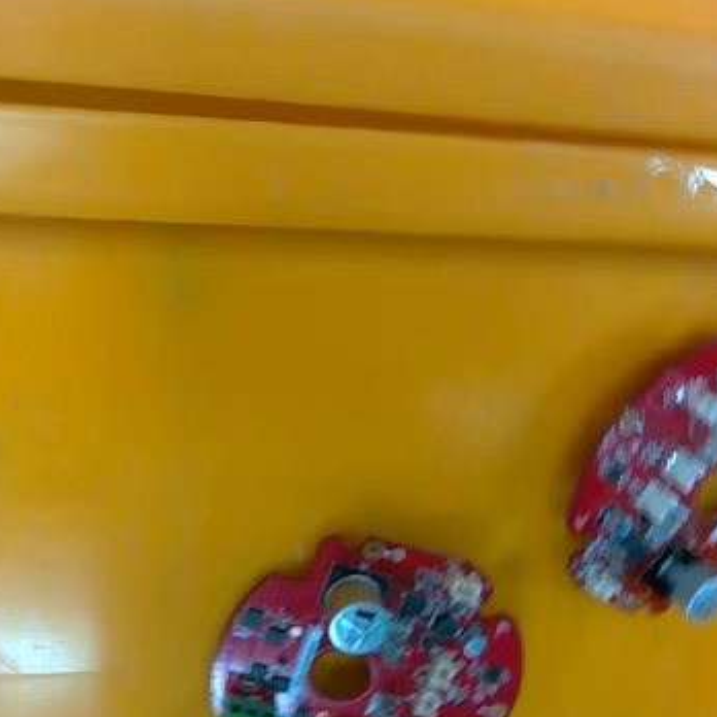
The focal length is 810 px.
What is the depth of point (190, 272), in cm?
18.9
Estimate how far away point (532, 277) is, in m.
0.203
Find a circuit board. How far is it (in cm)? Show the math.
Location: (363, 683)
Edge pixels: (221, 643), (515, 694)
Apparent span = √((515 - 221)² + (694 - 643)²) = 298 px
True span ≈ 9.1 cm
Depth = focal length · true span / apparent span = 810 · 9.1 / 298 = 24.7 cm
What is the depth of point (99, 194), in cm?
11.9
